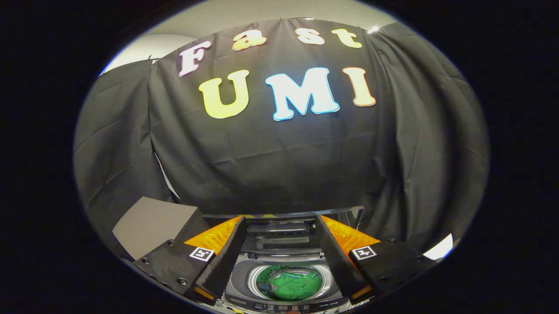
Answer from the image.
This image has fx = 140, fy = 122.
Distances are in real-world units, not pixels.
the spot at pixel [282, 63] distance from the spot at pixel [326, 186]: 867 mm
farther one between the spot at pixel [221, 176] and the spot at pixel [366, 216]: The spot at pixel [366, 216]
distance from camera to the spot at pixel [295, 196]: 859 mm
